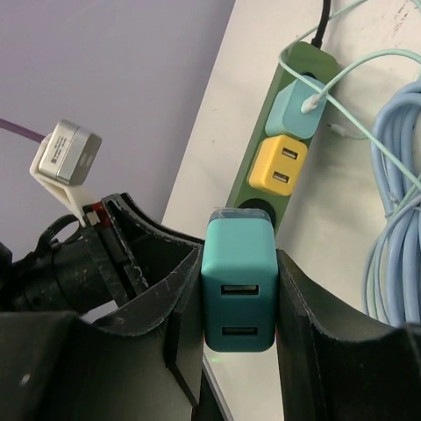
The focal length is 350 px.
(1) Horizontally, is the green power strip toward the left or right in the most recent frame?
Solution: right
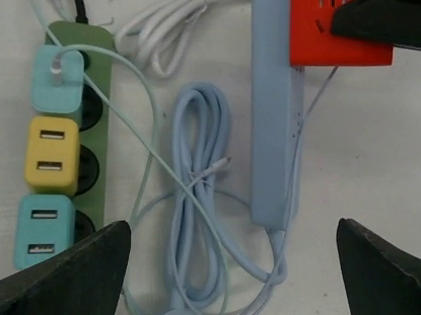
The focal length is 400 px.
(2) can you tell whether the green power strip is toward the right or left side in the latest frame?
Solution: left
